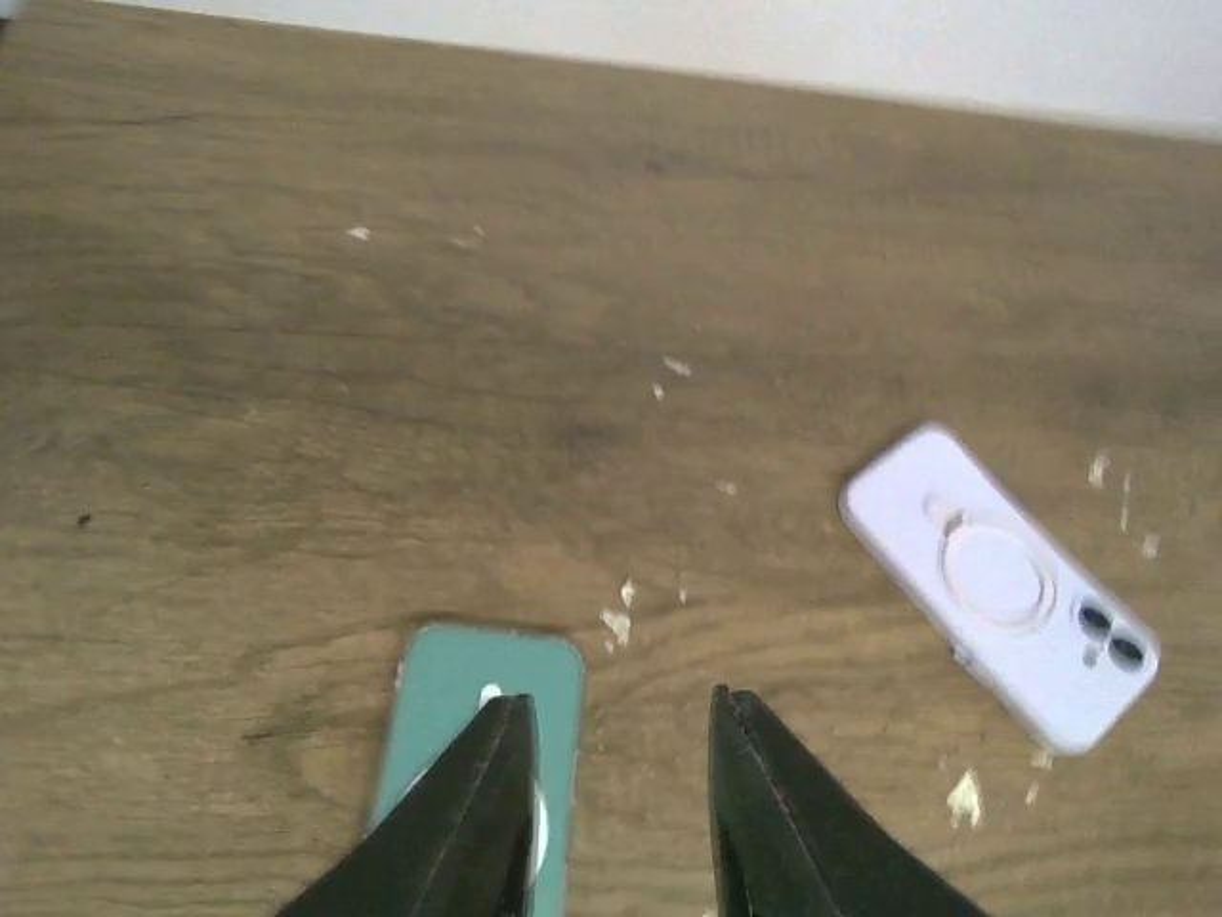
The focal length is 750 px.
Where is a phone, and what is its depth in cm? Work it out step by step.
Pixel: (1028, 621)
Opposite edges: (873, 464), (1123, 714)
Size in pixels = sqrt((1123 - 873)^2 + (714 - 464)^2) = 354 px
Physical size ≈ 15.3 cm
Distance = focal length * physical size / size in pixels = 750 * 15.3 / 354 = 32.4 cm
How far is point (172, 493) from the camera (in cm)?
32.3
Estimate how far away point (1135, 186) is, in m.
0.512
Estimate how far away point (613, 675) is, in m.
0.315
